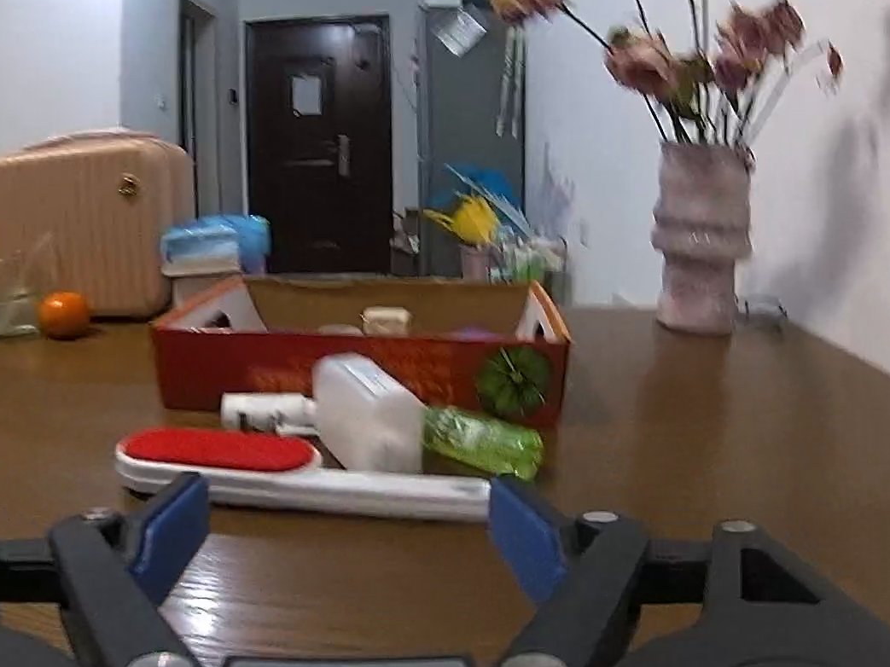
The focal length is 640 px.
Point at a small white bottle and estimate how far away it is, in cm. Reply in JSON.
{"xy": [267, 408], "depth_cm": 44.4}
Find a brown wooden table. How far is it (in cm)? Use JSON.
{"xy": [731, 487], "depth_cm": 35.2}
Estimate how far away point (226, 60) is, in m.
4.38
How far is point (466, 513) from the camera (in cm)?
33.4
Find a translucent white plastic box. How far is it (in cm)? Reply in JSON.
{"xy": [369, 411], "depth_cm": 36.1}
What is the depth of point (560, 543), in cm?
9.4
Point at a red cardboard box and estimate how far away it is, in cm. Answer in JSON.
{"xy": [235, 363], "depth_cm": 48.7}
